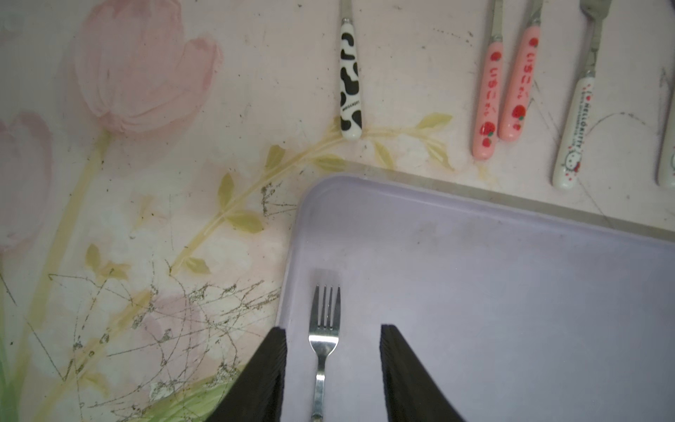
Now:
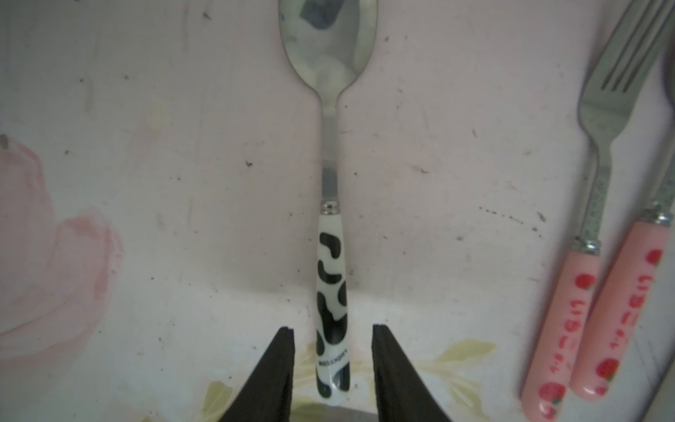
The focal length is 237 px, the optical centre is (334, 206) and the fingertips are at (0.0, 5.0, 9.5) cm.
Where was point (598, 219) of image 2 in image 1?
[500, 23]
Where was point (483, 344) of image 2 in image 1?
[444, 116]
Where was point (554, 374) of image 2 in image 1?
[487, 116]
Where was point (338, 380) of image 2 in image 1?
[355, 117]
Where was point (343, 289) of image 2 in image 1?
[356, 66]
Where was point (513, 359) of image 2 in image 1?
[464, 125]
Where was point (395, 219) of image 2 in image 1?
[384, 35]
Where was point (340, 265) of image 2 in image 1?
[353, 51]
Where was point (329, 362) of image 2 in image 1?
[349, 106]
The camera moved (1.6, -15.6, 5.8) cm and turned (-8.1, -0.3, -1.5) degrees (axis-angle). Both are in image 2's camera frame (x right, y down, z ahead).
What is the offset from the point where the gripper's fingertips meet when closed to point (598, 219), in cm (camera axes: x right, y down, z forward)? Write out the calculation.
Match in image 1: (500, 23)
Lens distortion: small, but non-square pixels can throw off triangulation
Depth by eye ≈ 10.4 cm
Right of the camera = (x − centre x) × depth ÷ focal length = (598 − 334) × 10.4 ÷ 237 = 11.6 cm
Down from the camera = (y − centre y) × depth ÷ focal length = (219 − 206) × 10.4 ÷ 237 = 0.6 cm
Offset = (right, down, depth) − fingertips = (11.6, 0.6, 10.4) − (0.0, 5.0, 9.5) = (11.6, -4.4, 0.9) cm
Between the fingers? no
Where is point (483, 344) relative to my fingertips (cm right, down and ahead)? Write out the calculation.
Match in image 1: (444, 116)
Lens distortion: small
Corrected for the turn = (444, 116) rotated by (8.1, 0.3, 1.5) degrees = (456, 78)
Parallax in y = 78 − 344 = -266 px
Pixels from centre = 78 − 206 = -128 px
Depth = (focal length × move down − pixels from centre × move ahead) ÷ parallax = (237 × (-15.6) − (-128) × 5.8) ÷ (-266) = (-3697.2 − (-742.4)) ÷ (-266) = -2954.8 ÷ (-266) = 11.1 cm
Right of the camera ≈ 7.0 cm
Down from the camera ≈ 6.1 cm
Offset = (right, down, depth) − fingertips = (7.0, 6.1, 11.1) − (0.0, 5.0, 9.5) = (7.0, 1.1, 1.6) cm
Between the fingers? no
